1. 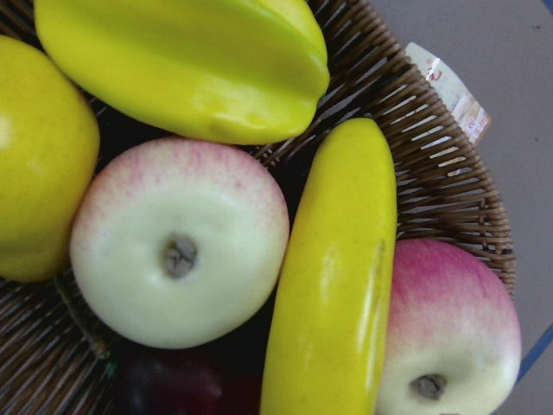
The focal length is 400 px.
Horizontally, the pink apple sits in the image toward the left.
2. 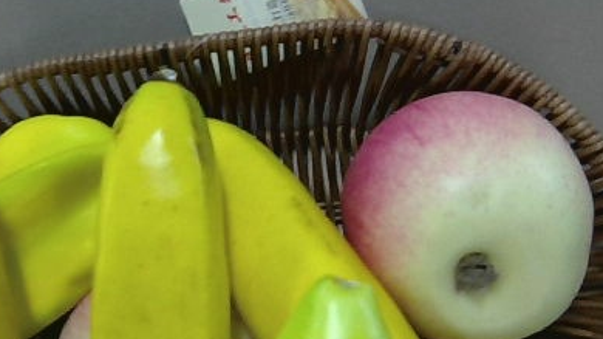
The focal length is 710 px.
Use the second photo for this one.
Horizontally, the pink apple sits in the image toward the right.
